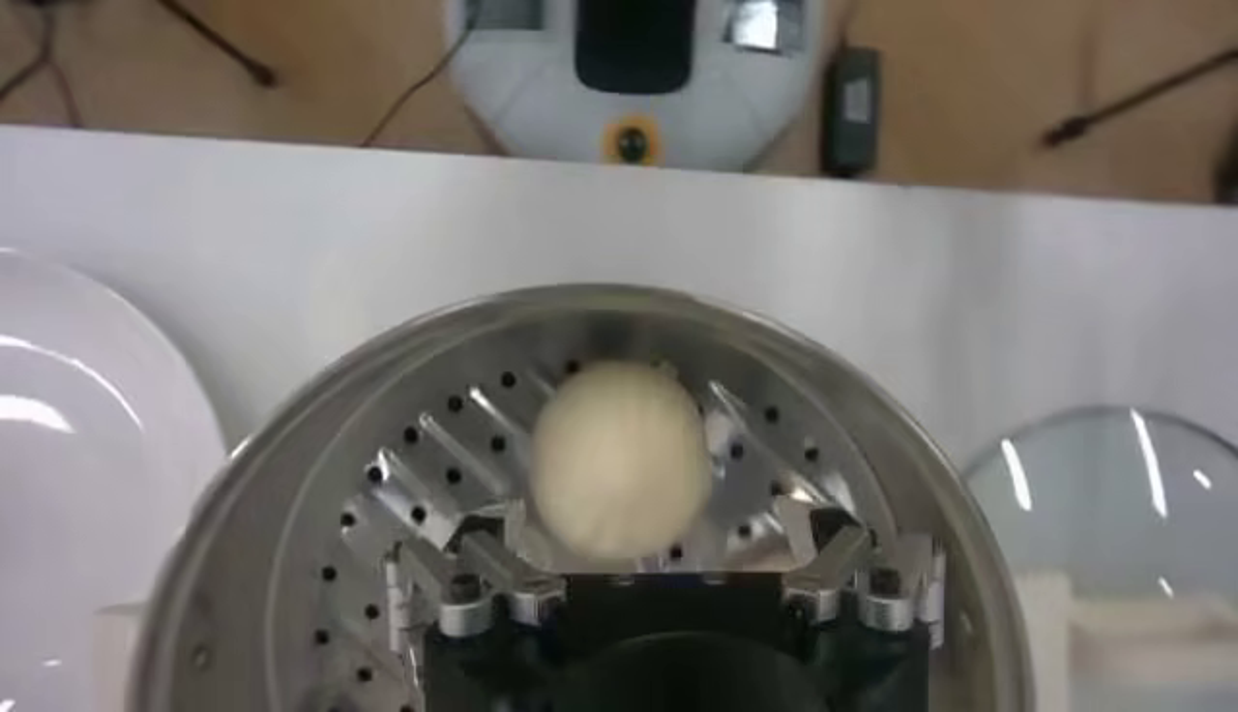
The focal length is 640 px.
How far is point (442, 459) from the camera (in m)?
0.270
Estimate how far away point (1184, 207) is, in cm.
43.0
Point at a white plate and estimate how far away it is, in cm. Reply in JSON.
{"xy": [109, 428], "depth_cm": 39.6}
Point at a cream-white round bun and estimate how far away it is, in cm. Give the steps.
Position in the image: (621, 455)
Edge pixels: (621, 362), (621, 558)
Span in the image = 558 − 362 = 196 px
Actual span ≈ 7.4 cm
Distance = focal length × actual span ÷ span in the image = 640 × 7.4 ÷ 196 = 24.2 cm
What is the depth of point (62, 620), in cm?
39.4
